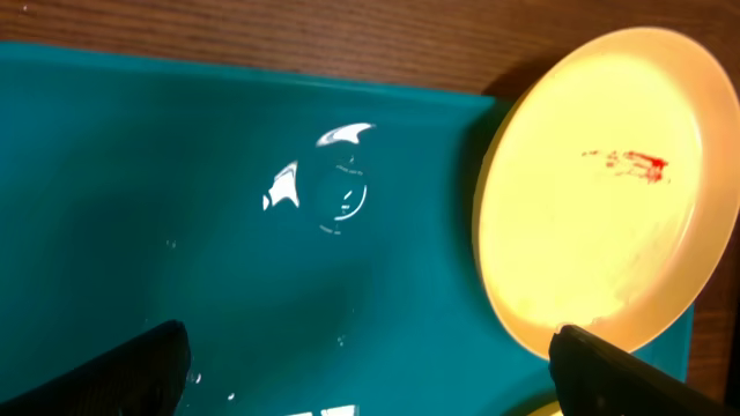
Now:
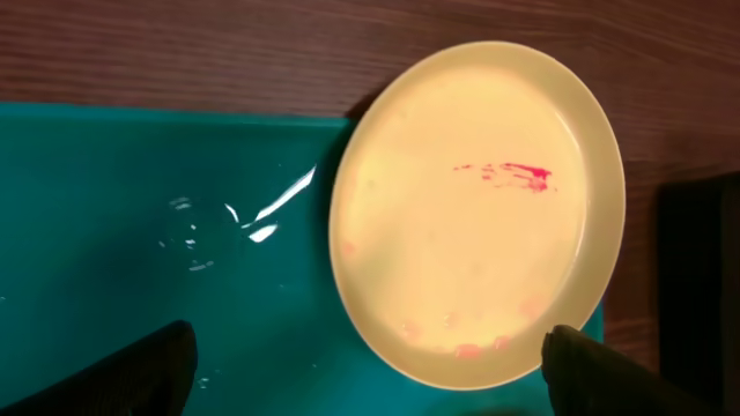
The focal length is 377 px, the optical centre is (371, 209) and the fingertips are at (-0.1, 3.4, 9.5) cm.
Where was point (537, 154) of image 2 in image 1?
[659, 145]
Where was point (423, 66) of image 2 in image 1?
[582, 50]
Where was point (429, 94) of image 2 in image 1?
[575, 79]
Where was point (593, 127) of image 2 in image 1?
[722, 123]
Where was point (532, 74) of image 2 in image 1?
[673, 65]
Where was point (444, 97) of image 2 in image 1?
[587, 82]
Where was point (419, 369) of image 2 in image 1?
[531, 341]
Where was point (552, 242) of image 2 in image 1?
[657, 231]
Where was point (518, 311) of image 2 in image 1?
[614, 295]
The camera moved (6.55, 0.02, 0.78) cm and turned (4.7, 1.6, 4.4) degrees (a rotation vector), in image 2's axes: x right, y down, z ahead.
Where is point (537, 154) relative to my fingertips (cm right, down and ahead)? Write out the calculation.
Same point in image 1: (659, 145)
Lens distortion: small
With the camera's turn undone = (659, 145) rotated by (-4.7, -1.6, -4.4) degrees = (635, 157)
Disparity in x = 635 − 537 = 98 px
Pixels from centre = 635 − 371 = 264 px
Depth = (focal length × move right − pixels from centre × move ahead) / disparity = (377 × 6.55 − 264 × 0.78) / 98 = (2469.35 − 205.92) / 98 = 2263.43 / 98 = 23.1 cm
Right of the camera = (x − centre x) × depth / focal length = (537 − 371) × 23.1 / 377 = 10.2 cm
Down from the camera = (y − centre y) × depth / focal length = (154 − 209) × 23.1 / 377 = -3.4 cm
From the fingertips = (right, down, depth) − fingertips = (10.2, -3.4, 23.1) − (-0.1, 3.4, 9.5) = (10.3, -6.8, 13.6) cm
Between the fingers? no
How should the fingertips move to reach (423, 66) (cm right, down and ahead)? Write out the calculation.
Same point in image 1: (582, 50)
Lens distortion: small
With the camera's turn undone = (582, 50) rotated by (-4.7, -1.6, -4.4) degrees = (551, 73)
Disparity in x = 551 − 423 = 128 px
Pixels from centre = 551 − 371 = 180 px
Depth = (focal length × move right − pixels from centre × move ahead) / disparity = (377 × 6.55 − 180 × 0.78) / 128 = (2469.35 − 140.4) / 128 = 2328.95 / 128 = 18.2 cm
Right of the camera = (x − centre x) × depth / focal length = (423 − 371) × 18.2 / 377 = 2.5 cm
Down from the camera = (y − centre y) × depth / focal length = (66 − 209) × 18.2 / 377 = -6.9 cm
From the fingertips = (right, down, depth) − fingertips = (2.5, -6.9, 18.2) − (-0.1, 3.4, 9.5) = (2.6, -10.3, 8.7) cm
Between the fingers? no
